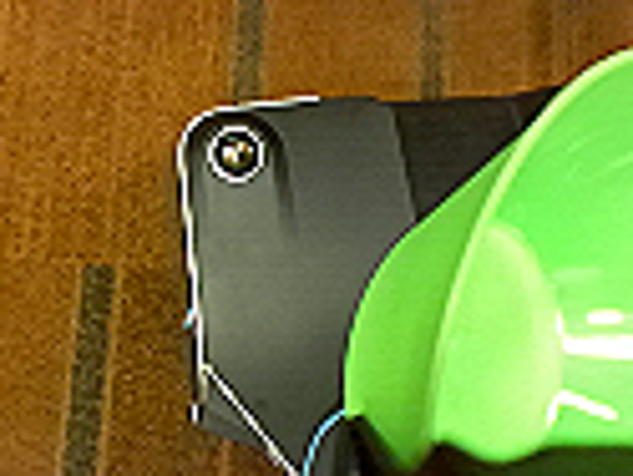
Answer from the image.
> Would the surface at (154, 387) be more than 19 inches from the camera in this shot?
yes
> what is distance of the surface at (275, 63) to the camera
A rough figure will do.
0.78 metres
